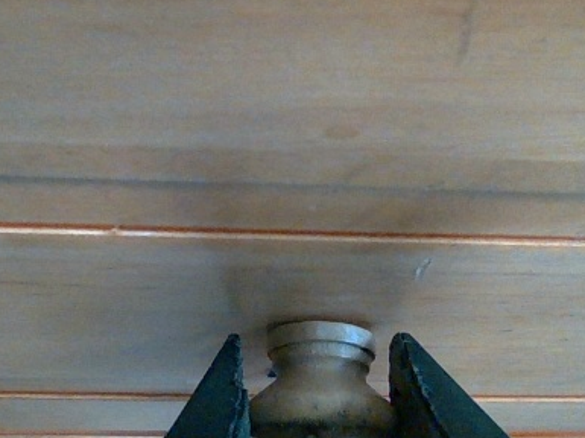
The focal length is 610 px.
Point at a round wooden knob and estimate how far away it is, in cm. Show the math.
Position in the image: (322, 405)
Opposite edges: (260, 392), (376, 392)
Size in pixels = 376 - 260 = 116 px
True size ≈ 1.7 cm
Depth = focal length × true size / size in pixels = 610 × 1.7 / 116 = 8.9 cm
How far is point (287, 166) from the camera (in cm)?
6.3
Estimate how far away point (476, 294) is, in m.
0.09
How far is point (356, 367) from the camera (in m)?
0.09
